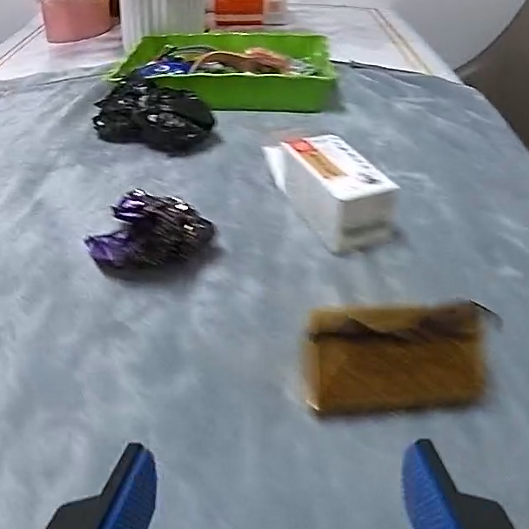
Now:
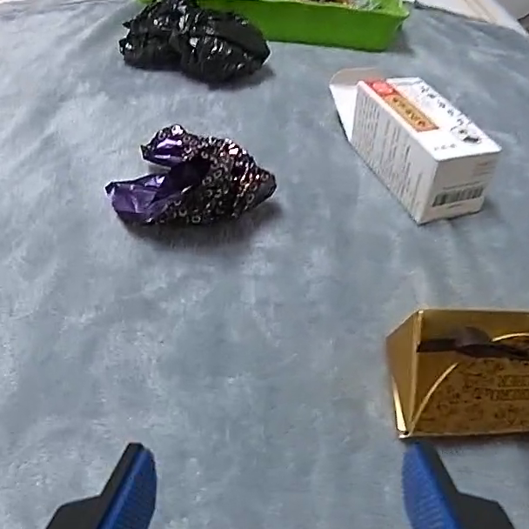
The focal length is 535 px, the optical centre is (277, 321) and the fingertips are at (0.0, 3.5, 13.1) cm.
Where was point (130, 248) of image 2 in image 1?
[105, 286]
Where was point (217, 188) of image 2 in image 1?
[168, 236]
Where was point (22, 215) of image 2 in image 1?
[19, 264]
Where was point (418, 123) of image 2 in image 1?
[328, 172]
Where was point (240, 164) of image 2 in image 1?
[186, 217]
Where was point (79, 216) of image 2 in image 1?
[64, 263]
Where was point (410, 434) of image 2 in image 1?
[319, 410]
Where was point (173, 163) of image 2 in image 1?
[135, 219]
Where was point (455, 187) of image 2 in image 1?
[361, 221]
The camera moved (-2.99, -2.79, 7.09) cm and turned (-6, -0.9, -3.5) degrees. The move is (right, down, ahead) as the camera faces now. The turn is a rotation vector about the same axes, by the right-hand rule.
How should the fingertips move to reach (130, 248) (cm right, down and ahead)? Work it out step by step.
Same point in image 1: (105, 286)
Lens distortion: small
Corrected for the turn = (105, 286) rotated by (6, 0.9, 3.5) degrees = (116, 219)
Disparity in y = 219 − 248 = -29 px
Pixels from centre = 219 − 321 = -102 px
Depth = (focal length × move down − pixels from centre × move ahead) / disparity = (535 × (-2.79) − (-102) × 7.09) / (-29) = (-1492.65 − (-723.18)) / (-29) = -769.47 / (-29) = 26.5 cm
Right of the camera ≈ -7.5 cm
Down from the camera ≈ -3.7 cm
From the fingertips = (right, down, depth) − fingertips = (-7.5, -3.7, 26.5) − (0.0, 3.5, 13.1) = (-7.5, -7.2, 13.4) cm
If I closed now, would that point be between the fingertips? no
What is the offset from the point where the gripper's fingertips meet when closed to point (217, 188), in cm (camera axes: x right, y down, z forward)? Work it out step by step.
Same point in image 1: (168, 236)
Lens distortion: small
Corrected for the turn = (168, 236) rotated by (6, 0.9, 3.5) degrees = (182, 171)
Disparity in x = 182 − 217 = -35 px
Pixels from centre = 182 − 277 = -95 px
Depth = (focal length × move right − pixels from centre × move ahead) / disparity = (535 × (-2.99) − (-95) × 7.09) / (-35) = (-1599.65 − (-673.55)) / (-35) = -926.1 / (-35) = 26.5 cm
Right of the camera ≈ -3.1 cm
Down from the camera ≈ -6.8 cm
From the fingertips = (right, down, depth) − fingertips = (-3.1, -6.8, 26.5) − (0.0, 3.5, 13.1) = (-3.1, -10.3, 13.4) cm
If I closed now, would that point be between the fingertips? no
